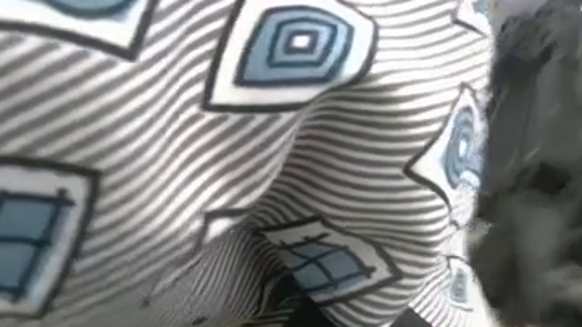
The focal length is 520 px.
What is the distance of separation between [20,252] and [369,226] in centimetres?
4.7

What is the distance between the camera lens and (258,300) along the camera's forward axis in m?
0.091

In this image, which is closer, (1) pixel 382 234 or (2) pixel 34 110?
(2) pixel 34 110

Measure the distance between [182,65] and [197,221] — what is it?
0.020 meters

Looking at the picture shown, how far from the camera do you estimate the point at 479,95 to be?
0.275 feet

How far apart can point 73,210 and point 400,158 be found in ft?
0.142

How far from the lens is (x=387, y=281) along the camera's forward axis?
0.080 m

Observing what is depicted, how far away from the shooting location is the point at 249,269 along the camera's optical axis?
88 mm

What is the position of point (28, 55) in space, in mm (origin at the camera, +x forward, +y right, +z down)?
(55, -27, -11)

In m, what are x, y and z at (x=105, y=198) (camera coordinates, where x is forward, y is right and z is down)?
(0.061, -0.022, 0.004)

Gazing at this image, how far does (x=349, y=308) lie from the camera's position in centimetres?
8.0

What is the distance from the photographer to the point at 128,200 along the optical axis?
62 millimetres

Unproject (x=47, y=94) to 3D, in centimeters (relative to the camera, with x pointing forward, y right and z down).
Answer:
(5.6, -2.6, -0.7)

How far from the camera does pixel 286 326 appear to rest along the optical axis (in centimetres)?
8.0

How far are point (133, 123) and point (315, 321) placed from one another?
4.3cm

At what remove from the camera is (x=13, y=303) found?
0.208ft

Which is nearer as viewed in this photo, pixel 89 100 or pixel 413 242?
pixel 89 100

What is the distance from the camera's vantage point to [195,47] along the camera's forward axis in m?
0.063

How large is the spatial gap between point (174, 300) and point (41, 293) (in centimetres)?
2.1

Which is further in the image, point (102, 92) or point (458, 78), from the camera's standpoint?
point (458, 78)
